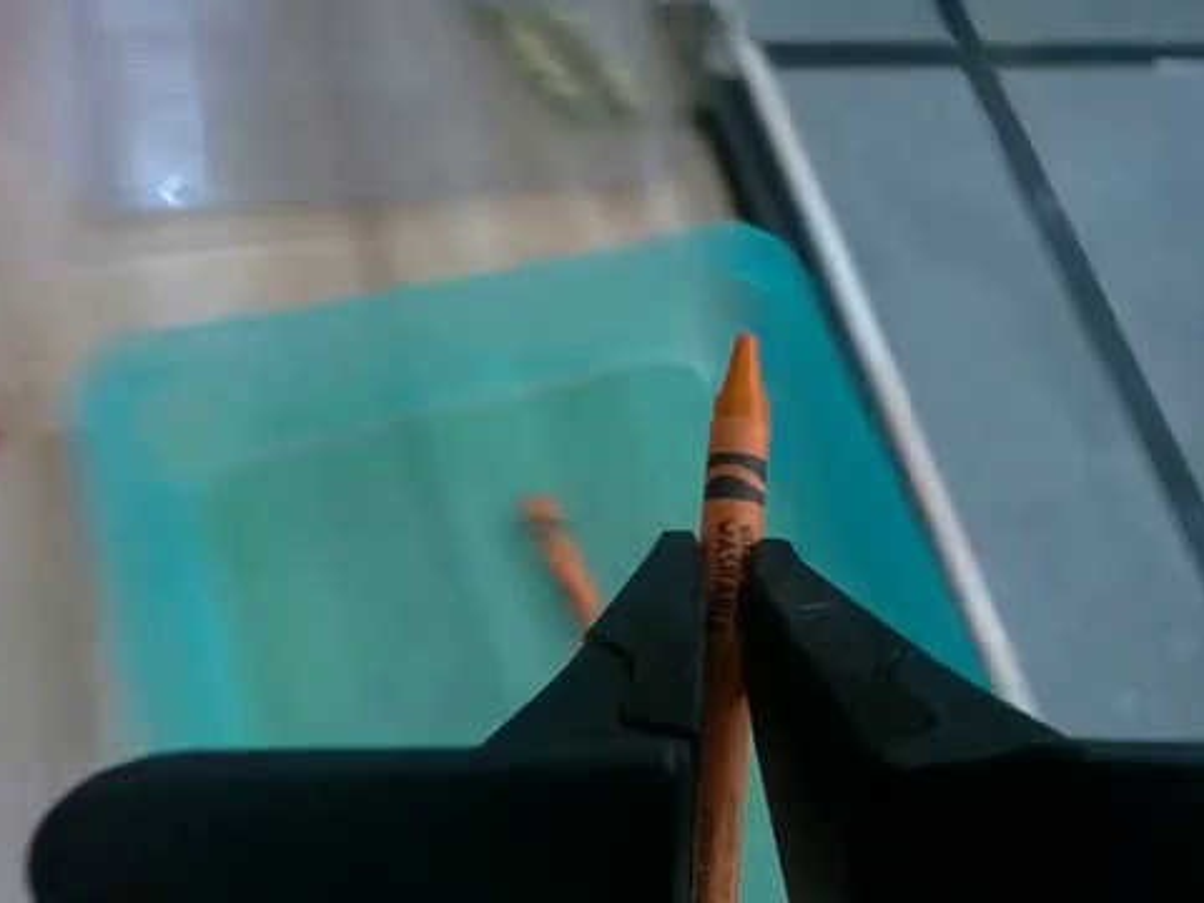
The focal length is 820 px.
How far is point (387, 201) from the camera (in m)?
0.289
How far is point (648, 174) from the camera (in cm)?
32.1
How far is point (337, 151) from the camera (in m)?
0.291
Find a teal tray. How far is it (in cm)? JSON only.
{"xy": [322, 442], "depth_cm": 25.3}
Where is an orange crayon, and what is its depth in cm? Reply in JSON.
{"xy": [738, 430], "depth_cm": 10.6}
